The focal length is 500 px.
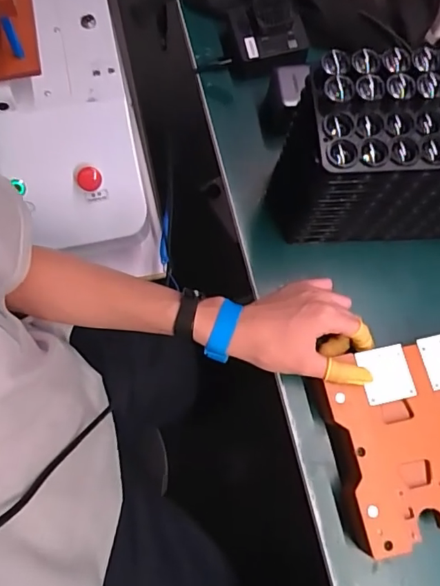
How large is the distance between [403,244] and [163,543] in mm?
461

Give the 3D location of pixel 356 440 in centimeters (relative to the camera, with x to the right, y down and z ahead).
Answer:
(11.9, 13.0, 44.3)

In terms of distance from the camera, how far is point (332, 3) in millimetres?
567

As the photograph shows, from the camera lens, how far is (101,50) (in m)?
0.58

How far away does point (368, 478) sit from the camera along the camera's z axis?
0.44 m

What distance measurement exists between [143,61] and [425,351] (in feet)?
1.88

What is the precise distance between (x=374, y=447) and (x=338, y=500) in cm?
6.7

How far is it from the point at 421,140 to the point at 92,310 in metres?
0.32

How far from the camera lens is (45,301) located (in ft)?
1.56

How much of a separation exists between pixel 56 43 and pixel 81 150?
13.9 cm

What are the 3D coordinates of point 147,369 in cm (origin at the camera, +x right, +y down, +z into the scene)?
(-8.7, 9.1, 59.0)

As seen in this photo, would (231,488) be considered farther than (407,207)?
Yes

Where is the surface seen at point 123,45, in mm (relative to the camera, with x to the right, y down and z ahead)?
(-140, -354, 707)

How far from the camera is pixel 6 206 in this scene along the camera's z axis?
43.0cm

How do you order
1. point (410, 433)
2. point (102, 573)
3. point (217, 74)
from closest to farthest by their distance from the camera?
point (410, 433), point (102, 573), point (217, 74)

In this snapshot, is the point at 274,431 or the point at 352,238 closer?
the point at 352,238

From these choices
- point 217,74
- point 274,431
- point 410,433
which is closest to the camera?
point 410,433

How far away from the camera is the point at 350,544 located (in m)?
0.46

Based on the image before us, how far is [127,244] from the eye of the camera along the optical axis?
67.7 centimetres

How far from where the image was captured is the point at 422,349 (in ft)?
1.53

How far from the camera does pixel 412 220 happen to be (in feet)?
1.62

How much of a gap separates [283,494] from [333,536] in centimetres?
43.4
